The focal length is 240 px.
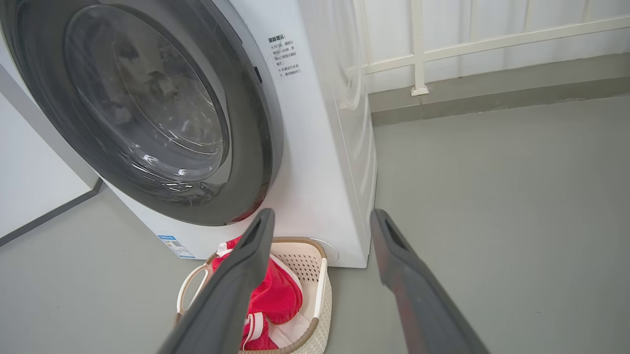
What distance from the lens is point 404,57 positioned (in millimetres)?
1068

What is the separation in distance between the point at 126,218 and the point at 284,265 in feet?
3.52

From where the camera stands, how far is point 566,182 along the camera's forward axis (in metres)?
0.59

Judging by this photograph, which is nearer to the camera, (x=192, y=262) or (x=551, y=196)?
(x=551, y=196)

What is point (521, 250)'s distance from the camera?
1.640ft

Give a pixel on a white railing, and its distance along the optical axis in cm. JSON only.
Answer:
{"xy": [419, 49], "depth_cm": 102.6}

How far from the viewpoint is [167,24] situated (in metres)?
0.29

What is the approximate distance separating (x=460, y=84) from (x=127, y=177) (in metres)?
1.26

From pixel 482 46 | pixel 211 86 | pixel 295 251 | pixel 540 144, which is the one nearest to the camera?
pixel 211 86

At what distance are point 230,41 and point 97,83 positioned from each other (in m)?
0.33

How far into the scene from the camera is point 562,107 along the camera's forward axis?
0.82 meters

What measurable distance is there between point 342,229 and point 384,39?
3.237 feet

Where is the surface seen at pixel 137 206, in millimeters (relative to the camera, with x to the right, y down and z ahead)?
(-489, 40, 653)

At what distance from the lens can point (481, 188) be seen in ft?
2.19

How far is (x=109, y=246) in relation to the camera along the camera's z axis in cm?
102.1

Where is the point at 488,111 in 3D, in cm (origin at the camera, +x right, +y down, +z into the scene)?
(69.1, -32.3, 96.7)

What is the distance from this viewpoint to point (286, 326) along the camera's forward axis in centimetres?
48.8

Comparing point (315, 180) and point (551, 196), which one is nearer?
point (315, 180)
